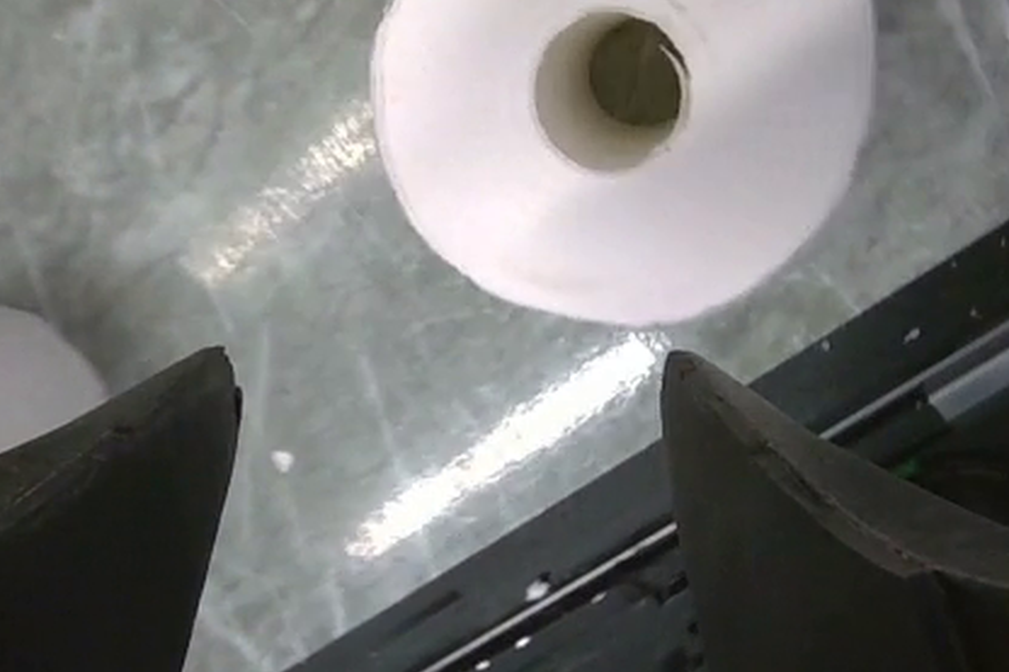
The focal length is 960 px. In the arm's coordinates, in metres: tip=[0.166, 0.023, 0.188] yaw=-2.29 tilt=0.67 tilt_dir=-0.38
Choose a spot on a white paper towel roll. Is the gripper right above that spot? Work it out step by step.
White paper towel roll: at (593, 204)
Spot straight below the gripper: (547, 259)
Error right in the image ≈ 0.009 m
Error up in the image ≈ 0.014 m
Image right, in the arm's axes = (cos(yaw), sin(yaw)) = (cos(-2.29), sin(-2.29)) = (-0.659, -0.752)
Image up, in the arm's axes = (-sin(yaw), cos(yaw)) = (0.752, -0.659)
Move = error right * image right + error up * image up = 0.009 * (-0.659, -0.752) + 0.014 * (0.752, -0.659) = (0.005, -0.016) m
New position = tip + move = (0.166, 0.023) + (0.005, -0.016) = (0.171, 0.007) m
Length of the move = sqrt(0.005^2 + (-0.016)^2) = 0.017 m
Lined up (within 0.02 m)? 0.017 < 0.02, so yes
